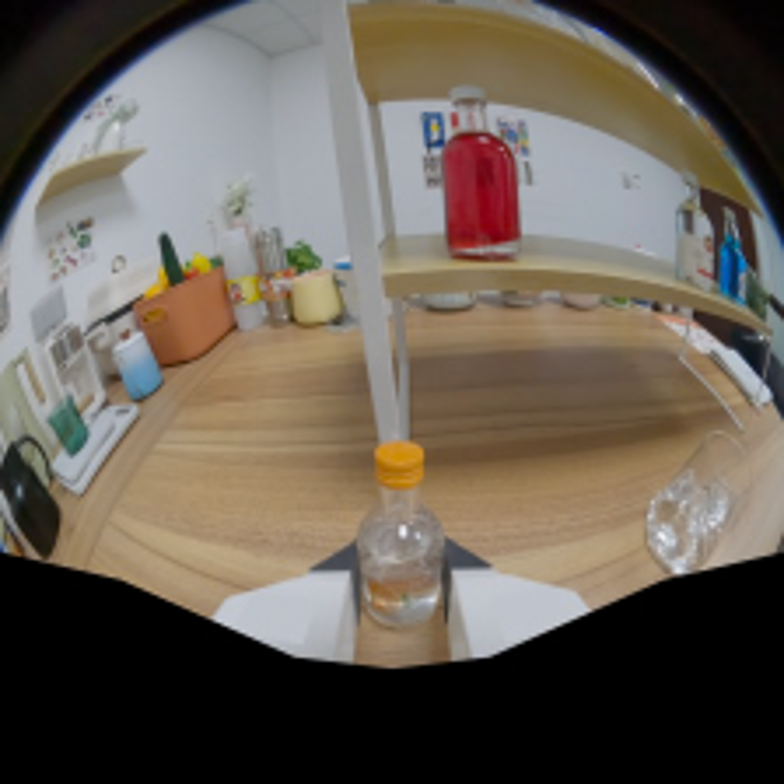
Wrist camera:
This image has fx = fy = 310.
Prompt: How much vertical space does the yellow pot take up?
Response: I'd say 3.6 inches.

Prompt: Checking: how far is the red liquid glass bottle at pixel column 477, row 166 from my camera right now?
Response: The depth is 4.0 inches.

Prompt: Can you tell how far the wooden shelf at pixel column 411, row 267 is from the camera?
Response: About 4.9 inches.

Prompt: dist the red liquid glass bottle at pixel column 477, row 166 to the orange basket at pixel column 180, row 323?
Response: Somewhere around 21.4 inches.

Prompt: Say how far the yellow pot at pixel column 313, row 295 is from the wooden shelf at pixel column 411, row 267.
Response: 17.0 inches

